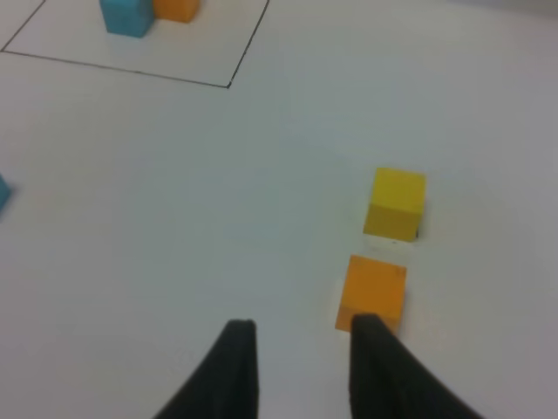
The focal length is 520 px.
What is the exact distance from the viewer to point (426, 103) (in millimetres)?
542

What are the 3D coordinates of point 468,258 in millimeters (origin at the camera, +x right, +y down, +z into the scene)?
(152, 36, 420)

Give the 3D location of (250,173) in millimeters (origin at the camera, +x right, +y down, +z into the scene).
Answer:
(-24, -36, 478)

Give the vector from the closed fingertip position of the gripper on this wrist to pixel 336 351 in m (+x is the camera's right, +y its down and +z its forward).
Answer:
(0.037, 0.066, 0.249)

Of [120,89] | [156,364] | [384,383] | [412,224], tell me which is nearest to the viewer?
[384,383]

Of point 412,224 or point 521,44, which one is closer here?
point 412,224

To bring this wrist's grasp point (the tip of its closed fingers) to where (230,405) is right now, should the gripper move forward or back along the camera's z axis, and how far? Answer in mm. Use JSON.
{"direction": "back", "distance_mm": 36}

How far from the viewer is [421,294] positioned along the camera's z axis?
1.310 ft

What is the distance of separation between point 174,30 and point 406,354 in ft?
1.960

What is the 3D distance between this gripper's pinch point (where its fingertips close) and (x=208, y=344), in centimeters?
26.4

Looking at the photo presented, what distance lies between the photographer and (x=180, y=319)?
384 mm

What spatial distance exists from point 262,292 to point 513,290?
190 mm

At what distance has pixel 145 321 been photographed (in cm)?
38.2

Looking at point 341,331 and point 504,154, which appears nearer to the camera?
point 341,331

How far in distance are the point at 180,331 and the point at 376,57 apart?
38.3 cm

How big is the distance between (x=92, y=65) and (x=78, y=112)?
7.8 cm

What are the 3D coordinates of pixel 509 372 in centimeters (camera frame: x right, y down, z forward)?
(15.8, 10.8, 36.1)

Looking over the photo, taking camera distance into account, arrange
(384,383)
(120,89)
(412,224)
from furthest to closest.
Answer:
1. (120,89)
2. (412,224)
3. (384,383)

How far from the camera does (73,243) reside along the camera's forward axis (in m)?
0.427

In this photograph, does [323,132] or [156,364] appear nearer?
[156,364]

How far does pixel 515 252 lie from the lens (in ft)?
1.390

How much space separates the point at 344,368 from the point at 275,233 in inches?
4.93

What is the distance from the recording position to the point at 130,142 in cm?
50.2

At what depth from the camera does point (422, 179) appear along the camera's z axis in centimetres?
42.0

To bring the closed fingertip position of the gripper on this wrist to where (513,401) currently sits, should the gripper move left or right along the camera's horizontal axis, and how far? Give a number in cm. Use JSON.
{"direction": "right", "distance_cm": 15.0}

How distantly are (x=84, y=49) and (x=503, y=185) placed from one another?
466 millimetres

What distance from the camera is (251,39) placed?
615 millimetres
